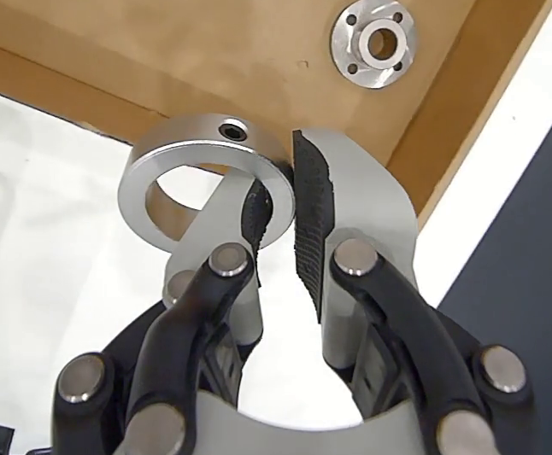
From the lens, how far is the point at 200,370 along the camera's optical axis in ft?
0.257

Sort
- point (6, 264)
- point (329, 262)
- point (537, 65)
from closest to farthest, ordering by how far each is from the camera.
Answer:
point (329, 262) → point (537, 65) → point (6, 264)

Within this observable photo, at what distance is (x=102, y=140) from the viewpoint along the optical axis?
10.53 inches

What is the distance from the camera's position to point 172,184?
11.20 inches

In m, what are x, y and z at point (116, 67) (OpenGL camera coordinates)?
(-0.098, 0.096, -0.243)

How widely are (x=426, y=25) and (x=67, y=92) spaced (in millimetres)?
216

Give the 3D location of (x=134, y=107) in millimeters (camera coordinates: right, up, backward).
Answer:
(-87, 73, -248)

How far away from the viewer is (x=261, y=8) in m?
0.230

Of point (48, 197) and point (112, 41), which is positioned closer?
point (112, 41)

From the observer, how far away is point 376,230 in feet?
0.316

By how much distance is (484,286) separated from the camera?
1.014 m

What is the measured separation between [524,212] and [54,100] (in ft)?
3.346

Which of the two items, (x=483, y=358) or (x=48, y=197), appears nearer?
(x=483, y=358)

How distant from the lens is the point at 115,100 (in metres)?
0.244

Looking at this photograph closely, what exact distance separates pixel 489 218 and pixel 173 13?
271mm

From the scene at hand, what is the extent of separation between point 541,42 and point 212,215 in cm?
27.6

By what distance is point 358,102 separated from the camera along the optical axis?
26.0cm

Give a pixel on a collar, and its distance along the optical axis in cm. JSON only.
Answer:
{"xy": [190, 140], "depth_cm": 10.9}
